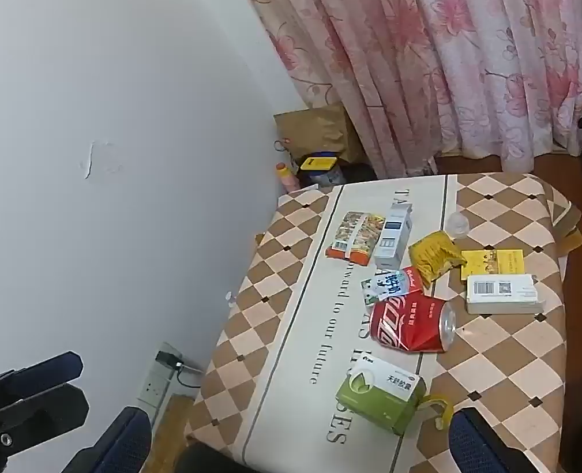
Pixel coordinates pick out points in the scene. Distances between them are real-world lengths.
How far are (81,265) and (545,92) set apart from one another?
150.5 cm

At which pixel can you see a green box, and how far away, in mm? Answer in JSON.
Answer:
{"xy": [380, 395], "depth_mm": 364}

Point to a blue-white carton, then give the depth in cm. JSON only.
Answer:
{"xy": [393, 237], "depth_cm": 55.3}

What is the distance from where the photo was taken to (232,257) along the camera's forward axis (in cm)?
118.9

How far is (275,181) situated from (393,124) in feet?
1.711

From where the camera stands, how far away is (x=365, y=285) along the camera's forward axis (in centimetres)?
51.4

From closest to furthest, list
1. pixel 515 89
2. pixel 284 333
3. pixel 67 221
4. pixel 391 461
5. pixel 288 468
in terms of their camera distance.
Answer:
pixel 391 461 → pixel 288 468 → pixel 284 333 → pixel 67 221 → pixel 515 89

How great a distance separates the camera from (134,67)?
2.874 ft

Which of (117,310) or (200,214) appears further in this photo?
(200,214)

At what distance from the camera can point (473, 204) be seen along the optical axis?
563mm

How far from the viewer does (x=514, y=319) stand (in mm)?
398

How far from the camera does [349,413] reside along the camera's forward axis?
16.55 inches

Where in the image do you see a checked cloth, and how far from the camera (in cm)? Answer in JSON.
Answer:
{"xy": [510, 354], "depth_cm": 36.9}

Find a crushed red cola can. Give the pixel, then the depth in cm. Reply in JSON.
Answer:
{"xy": [409, 326], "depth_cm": 42.8}

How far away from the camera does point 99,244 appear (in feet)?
2.583

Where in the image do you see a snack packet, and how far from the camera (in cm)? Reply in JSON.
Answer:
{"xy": [355, 237], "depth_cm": 59.7}

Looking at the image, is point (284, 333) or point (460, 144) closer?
point (284, 333)

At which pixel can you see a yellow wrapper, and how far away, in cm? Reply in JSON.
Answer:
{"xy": [435, 257], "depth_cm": 48.2}

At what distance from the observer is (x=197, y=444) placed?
1.580 feet

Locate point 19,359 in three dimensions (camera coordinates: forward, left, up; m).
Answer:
(0.575, 0.598, -0.229)

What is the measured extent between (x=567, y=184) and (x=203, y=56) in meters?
1.328

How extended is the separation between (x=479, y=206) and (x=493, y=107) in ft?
2.314

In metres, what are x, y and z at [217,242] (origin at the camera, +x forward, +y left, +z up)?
(1.133, 0.235, -0.016)
